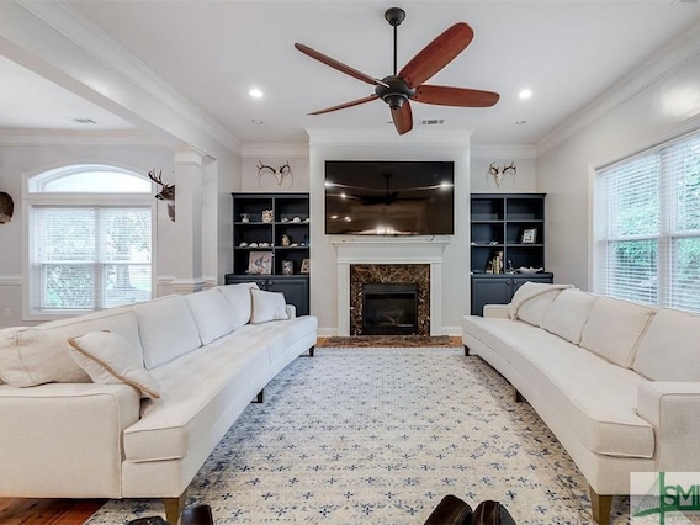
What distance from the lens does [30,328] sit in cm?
177

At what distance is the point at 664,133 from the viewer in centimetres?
294

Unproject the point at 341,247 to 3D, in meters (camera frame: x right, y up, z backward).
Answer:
(-0.10, 0.22, -5.10)

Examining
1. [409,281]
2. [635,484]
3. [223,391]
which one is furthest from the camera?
[409,281]

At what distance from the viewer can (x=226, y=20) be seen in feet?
8.66

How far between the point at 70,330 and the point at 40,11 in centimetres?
211

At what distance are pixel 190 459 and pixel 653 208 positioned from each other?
4157mm

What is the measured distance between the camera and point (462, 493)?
171 cm

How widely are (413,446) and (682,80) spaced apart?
11.4 ft

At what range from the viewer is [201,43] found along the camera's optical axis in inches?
115

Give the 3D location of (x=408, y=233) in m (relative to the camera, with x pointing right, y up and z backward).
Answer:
(0.84, 0.41, -5.02)

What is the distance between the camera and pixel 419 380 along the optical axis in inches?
129

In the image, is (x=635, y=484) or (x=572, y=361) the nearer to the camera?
(x=635, y=484)

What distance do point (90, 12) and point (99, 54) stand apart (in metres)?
0.35

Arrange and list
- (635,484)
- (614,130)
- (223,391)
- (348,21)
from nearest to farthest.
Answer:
(635,484) < (223,391) < (348,21) < (614,130)

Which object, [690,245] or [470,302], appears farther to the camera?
[470,302]

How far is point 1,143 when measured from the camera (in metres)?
5.29

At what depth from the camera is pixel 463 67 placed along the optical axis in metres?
3.18

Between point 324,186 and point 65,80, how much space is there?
2984mm

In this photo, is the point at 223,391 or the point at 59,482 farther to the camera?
the point at 223,391

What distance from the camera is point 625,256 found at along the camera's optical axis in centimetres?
364

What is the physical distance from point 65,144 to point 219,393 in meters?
5.40

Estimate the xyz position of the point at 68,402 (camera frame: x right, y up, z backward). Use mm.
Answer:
(-1176, -586, -1538)
